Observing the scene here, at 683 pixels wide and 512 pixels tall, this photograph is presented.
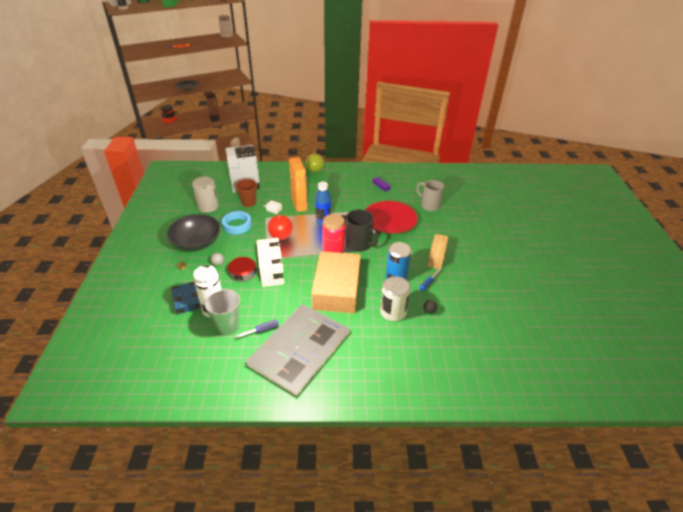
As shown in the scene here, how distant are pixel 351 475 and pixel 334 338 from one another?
3.018ft

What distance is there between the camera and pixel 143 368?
1.198 meters

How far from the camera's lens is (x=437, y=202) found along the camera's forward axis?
1.698m

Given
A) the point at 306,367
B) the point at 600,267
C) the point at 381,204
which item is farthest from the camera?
the point at 381,204

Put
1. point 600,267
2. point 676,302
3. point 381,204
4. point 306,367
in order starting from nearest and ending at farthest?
point 306,367
point 676,302
point 600,267
point 381,204

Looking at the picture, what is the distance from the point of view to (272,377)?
1.166m

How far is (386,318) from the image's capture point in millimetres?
1325

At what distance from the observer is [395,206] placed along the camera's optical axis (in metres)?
1.718

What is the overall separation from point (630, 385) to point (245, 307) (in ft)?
3.376

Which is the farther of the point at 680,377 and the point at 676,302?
the point at 676,302

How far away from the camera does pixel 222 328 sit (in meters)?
1.250

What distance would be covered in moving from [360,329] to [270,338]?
0.246m

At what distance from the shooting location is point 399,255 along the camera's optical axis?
4.438 ft

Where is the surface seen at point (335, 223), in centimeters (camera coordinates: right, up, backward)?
(-1.8, 10.0, -144.9)

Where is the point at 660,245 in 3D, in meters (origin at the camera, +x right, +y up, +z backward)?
(1.076, 0.034, -1.593)

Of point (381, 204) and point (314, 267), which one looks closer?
point (314, 267)

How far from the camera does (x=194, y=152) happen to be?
8.011 ft

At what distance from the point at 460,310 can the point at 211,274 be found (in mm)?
703

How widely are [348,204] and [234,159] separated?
0.444 meters

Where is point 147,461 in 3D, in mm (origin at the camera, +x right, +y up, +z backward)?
(-790, -838, -1924)

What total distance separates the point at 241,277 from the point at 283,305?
0.531 ft

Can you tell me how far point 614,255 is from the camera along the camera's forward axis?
1552mm
